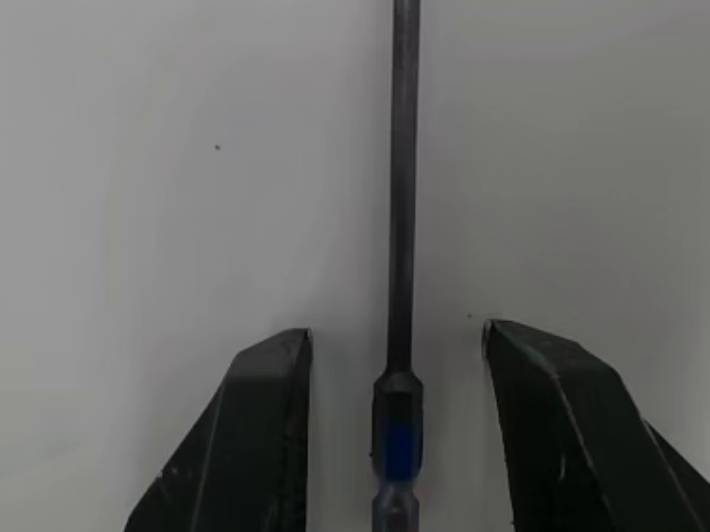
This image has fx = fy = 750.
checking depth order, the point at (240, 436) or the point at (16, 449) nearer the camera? the point at (240, 436)
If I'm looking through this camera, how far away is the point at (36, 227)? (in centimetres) 10.0 centimeters
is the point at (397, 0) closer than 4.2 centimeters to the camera no
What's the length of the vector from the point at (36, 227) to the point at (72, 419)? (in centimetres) 2.9 centimeters
